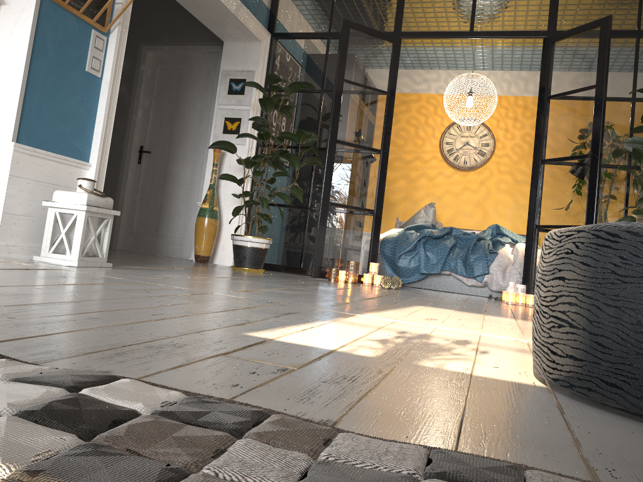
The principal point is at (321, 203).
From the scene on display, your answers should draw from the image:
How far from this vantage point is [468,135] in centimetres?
753

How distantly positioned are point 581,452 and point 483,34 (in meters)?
4.78

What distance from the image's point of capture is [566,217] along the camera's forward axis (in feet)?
14.4

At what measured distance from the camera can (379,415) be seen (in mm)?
806

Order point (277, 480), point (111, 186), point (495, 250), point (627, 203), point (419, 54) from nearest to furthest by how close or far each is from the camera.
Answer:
1. point (277, 480)
2. point (627, 203)
3. point (495, 250)
4. point (111, 186)
5. point (419, 54)

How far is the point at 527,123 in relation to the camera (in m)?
7.36

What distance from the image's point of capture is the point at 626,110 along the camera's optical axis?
4591 mm

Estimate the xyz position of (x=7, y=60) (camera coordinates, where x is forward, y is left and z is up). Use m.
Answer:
(2.91, 1.64, 0.75)

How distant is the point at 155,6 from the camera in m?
6.23

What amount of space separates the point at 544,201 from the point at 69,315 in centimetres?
410

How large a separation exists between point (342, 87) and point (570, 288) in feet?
13.2

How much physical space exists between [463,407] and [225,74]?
5076mm

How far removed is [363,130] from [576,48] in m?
1.87

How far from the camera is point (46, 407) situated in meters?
0.58

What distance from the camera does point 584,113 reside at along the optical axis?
173 inches

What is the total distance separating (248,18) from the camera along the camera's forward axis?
518 cm

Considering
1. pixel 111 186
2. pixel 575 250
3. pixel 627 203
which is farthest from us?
pixel 111 186

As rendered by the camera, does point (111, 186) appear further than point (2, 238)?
Yes

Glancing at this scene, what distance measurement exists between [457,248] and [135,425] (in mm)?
5060

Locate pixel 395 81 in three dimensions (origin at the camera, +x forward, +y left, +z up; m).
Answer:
(5.19, -0.69, 1.14)

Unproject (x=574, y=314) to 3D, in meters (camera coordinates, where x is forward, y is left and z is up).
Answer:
(1.05, -0.48, -0.21)

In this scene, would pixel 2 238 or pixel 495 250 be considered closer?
pixel 2 238

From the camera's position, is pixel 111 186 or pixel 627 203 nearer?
pixel 627 203
